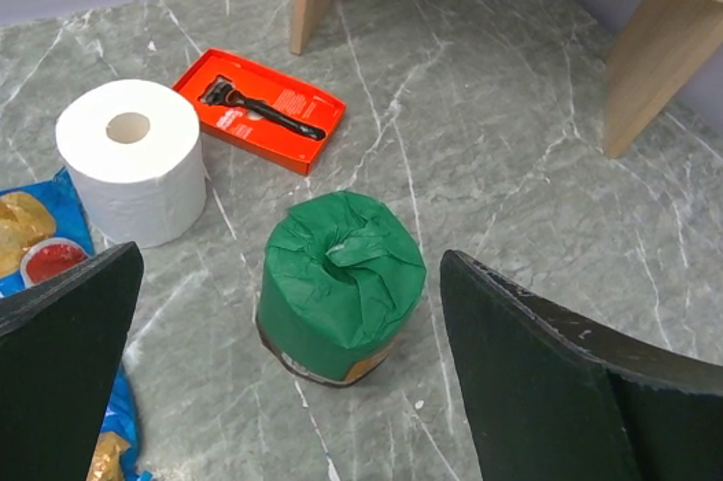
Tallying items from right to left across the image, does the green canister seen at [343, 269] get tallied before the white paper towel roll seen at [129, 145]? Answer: yes
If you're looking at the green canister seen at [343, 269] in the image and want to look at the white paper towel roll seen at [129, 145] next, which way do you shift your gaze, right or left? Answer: left
